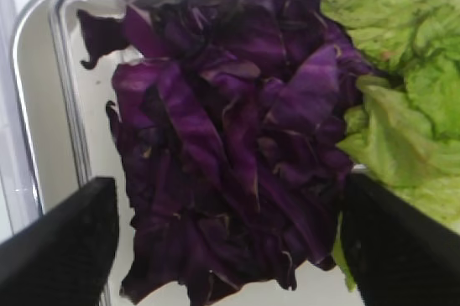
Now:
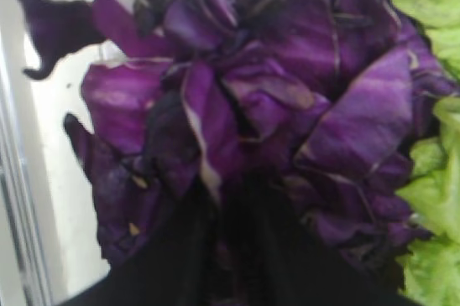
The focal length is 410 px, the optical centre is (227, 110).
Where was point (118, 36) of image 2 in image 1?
[138, 42]
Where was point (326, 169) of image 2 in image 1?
[285, 129]
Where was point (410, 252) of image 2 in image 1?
hidden
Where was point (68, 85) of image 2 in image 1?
[98, 83]
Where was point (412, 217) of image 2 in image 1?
[354, 168]
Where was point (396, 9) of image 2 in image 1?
[324, 17]
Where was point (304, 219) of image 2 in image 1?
[276, 169]
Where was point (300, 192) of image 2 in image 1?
[268, 148]
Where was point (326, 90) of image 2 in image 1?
[281, 75]
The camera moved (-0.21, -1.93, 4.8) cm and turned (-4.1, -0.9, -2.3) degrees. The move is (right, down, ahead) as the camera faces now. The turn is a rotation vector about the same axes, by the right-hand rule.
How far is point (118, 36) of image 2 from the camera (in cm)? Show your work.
Match in image 1: (138, 42)
Lens distortion: small
Corrected for the turn = (138, 42) rotated by (4.1, 0.9, 2.3) degrees = (147, 8)
Disparity in x = 147 − 118 = 29 px
Pixels from centre = 147 − 227 = -80 px
Depth = (focal length × move right − pixels from centre × move ahead) ÷ disparity = (410 × (-0.21) − (-80) × 4.8) ÷ 29 = (-86.1 − (-384)) ÷ 29 = 297.9 ÷ 29 = 10.3 cm
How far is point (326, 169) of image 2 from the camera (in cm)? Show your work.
Match in image 1: (285, 129)
Lens distortion: small
Corrected for the turn = (285, 129) rotated by (4.1, 0.9, 2.3) degrees = (291, 102)
Disparity in y = 102 − 169 = -67 px
Pixels from centre = 102 − 110 = -8 px
Depth = (focal length × move down − pixels from centre × move ahead) ÷ disparity = (410 × (-1.93) − (-8) × 4.8) ÷ (-67) = (-791.3 − (-38.4)) ÷ (-67) = -752.9 ÷ (-67) = 11.2 cm
